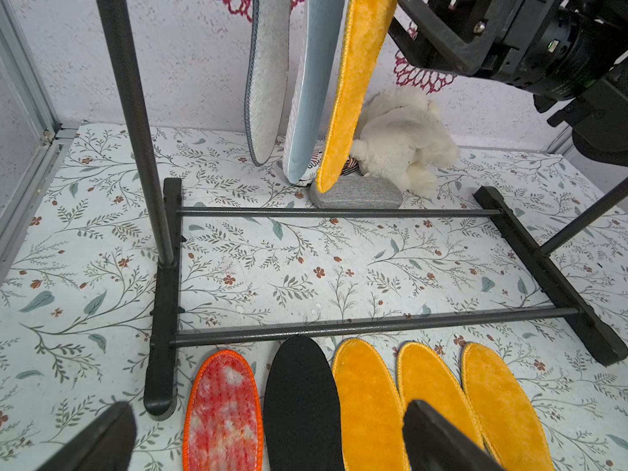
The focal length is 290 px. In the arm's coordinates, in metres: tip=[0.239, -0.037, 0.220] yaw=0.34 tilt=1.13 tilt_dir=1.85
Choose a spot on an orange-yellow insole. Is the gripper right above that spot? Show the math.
Orange-yellow insole: at (508, 418)
Where the gripper would land: (248, 461)
Gap right in the picture ≈ 0.281 m
Gap up in the picture ≈ 0.036 m
Picture right, in the arm's axes = (cos(yaw), sin(yaw)) = (cos(0.34), sin(0.34)) = (0.943, 0.333)
Picture up, in the arm's axes = (-sin(yaw), cos(yaw)) = (-0.333, 0.943)
Move = gap right * picture right + gap up * picture up = 0.281 * (0.943, 0.333) + 0.036 * (-0.333, 0.943) = (0.253, 0.128) m
Goal = tip + move = (0.239, -0.037) + (0.253, 0.128) = (0.492, 0.091) m
Length of the move = sqrt(0.253^2 + 0.128^2) = 0.284 m
Lined up (within 0.02 m)? 0.284 >= 0.02, so no
